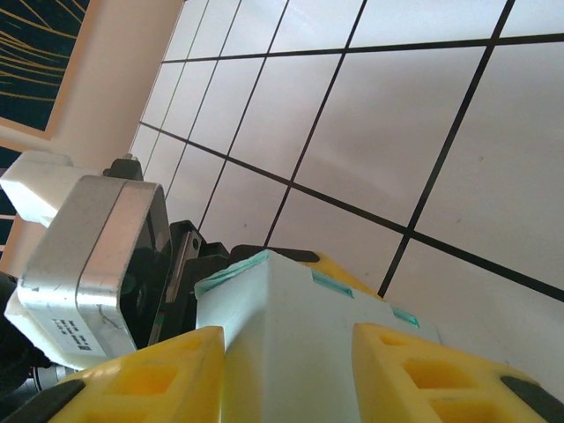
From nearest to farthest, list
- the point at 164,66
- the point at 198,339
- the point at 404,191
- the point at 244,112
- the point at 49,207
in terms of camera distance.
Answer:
the point at 198,339 < the point at 49,207 < the point at 404,191 < the point at 244,112 < the point at 164,66

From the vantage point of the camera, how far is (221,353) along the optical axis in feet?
0.283

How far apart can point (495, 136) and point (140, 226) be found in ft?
0.501

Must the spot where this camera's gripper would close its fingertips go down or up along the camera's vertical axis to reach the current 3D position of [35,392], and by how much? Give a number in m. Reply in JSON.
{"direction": "down", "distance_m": 0.051}

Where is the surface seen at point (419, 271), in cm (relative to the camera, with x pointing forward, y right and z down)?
(16.7, 6.6, 2.7)

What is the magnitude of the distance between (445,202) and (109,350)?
15.0 cm

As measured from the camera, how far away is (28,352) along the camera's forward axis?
16.1 centimetres

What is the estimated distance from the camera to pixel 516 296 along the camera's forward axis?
0.444 ft

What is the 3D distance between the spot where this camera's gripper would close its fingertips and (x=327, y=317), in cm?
1.6

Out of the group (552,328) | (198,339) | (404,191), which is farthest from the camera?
(404,191)

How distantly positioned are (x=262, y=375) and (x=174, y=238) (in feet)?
0.349

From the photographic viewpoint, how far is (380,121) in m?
0.205

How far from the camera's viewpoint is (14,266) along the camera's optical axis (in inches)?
22.64

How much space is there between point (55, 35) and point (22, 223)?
0.982ft

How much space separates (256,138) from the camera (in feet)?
0.977

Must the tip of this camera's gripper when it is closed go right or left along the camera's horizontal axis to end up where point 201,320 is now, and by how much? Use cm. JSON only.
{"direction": "left", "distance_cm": 2.8}

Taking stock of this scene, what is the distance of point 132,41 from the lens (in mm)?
571

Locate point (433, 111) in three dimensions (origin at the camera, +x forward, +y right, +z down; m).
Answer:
(0.181, 0.079, -0.054)

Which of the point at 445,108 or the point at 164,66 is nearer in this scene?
the point at 445,108

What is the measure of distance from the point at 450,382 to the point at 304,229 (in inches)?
6.42

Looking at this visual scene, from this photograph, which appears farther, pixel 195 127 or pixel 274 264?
pixel 195 127

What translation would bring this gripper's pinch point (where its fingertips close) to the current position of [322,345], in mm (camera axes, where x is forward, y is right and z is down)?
(1, 9, 1)

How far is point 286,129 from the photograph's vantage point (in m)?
0.268

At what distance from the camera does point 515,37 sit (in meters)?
0.159

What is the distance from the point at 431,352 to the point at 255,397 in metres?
0.039

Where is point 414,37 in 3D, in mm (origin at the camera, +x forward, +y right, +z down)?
(201, 77, -103)
